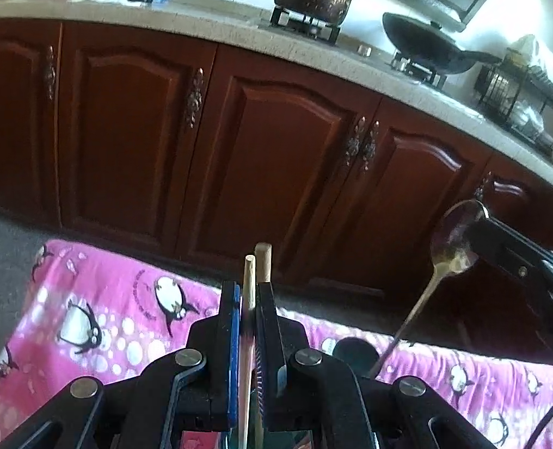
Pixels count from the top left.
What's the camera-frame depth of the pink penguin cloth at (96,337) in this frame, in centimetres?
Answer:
28.3 cm.
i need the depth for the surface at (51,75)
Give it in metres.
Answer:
0.647 m.
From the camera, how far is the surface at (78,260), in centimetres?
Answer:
32.8 cm.
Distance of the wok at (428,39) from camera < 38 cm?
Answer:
No.
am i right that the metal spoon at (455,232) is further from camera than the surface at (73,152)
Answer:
No.
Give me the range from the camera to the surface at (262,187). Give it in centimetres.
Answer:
87.7 cm.
